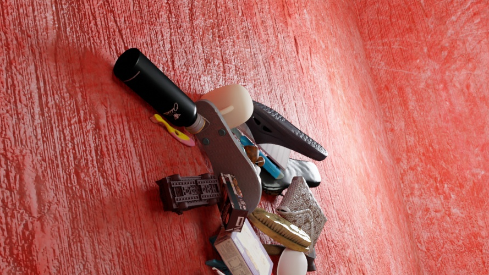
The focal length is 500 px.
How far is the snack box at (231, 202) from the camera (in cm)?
101.4
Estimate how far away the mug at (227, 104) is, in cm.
112.6
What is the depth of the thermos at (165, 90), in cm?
96.1
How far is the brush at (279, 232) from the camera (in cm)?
121.5
